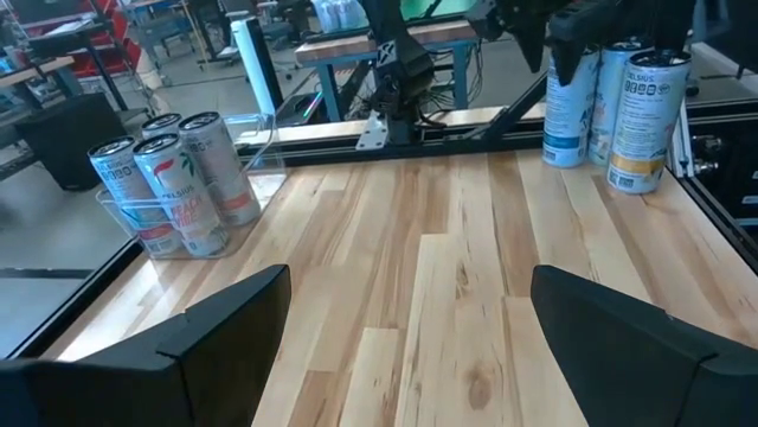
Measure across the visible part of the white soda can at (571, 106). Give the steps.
True size ≈ 5.9 cm
Opposite edges: (546, 104), (592, 109)
Size in the image = √((592 − 546)² + (109 − 104)²) = 46 px
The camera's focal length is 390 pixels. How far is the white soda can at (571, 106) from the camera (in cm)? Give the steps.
Distance from the camera = focal length × true size / size in the image = 390 × 5.9 / 46 = 50.0 cm
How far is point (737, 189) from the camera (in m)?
0.581
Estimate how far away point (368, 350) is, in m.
0.360
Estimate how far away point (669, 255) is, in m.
0.385
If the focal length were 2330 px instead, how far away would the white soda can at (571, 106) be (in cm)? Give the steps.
Distance from the camera = focal length × true size / size in the image = 2330 × 5.9 / 46 = 298.8 cm
